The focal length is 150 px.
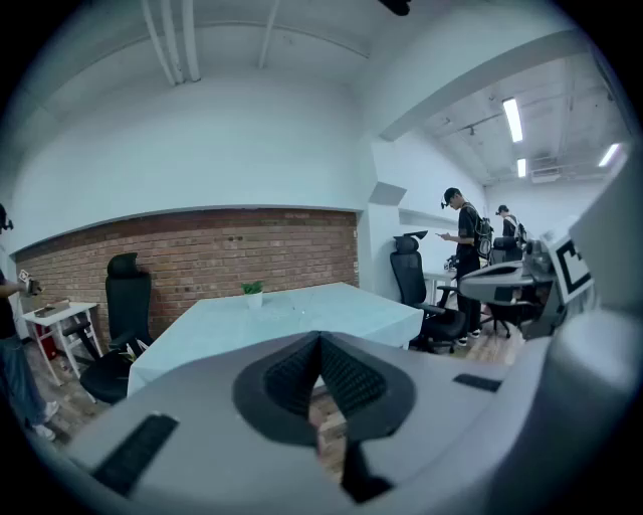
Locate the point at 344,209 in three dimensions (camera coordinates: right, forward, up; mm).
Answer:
(204, 1306, 429)

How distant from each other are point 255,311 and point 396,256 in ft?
3.789

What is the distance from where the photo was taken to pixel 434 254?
6.751 ft

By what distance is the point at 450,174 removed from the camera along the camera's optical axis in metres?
2.222

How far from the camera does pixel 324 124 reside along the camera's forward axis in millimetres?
1172

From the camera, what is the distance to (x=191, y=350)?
0.387 metres

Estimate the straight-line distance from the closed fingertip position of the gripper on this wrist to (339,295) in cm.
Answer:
94.6

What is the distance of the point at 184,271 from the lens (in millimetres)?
917

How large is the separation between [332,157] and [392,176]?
0.573 m

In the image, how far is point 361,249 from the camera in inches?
56.89

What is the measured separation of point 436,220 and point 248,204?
263.7cm

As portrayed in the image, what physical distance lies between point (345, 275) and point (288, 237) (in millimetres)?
635

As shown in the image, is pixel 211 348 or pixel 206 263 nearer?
pixel 211 348

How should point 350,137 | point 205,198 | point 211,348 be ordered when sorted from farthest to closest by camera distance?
point 350,137 > point 205,198 > point 211,348

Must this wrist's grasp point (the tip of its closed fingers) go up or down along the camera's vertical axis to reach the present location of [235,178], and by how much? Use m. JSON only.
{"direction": "up", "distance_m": 0.619}

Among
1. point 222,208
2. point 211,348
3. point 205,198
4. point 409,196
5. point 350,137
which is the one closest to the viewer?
point 211,348

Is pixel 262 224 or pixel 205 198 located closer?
pixel 205 198

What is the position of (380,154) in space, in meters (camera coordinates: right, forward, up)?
(0.533, 1.165, 0.935)

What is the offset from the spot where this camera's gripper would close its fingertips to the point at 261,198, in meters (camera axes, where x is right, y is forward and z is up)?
(-0.434, 0.897, 0.478)

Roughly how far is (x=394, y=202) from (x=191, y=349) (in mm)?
1793

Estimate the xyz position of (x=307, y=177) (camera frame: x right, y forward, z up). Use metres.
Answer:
(-0.106, 1.134, 0.647)

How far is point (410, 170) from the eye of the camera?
1.661m

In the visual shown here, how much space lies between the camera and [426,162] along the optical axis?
1851mm

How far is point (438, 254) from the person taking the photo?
6.933 feet

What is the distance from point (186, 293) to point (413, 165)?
9.400 ft

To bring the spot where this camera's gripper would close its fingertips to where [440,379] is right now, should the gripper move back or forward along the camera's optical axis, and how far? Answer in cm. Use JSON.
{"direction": "back", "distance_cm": 6.8}

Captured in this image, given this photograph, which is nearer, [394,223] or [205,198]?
[205,198]
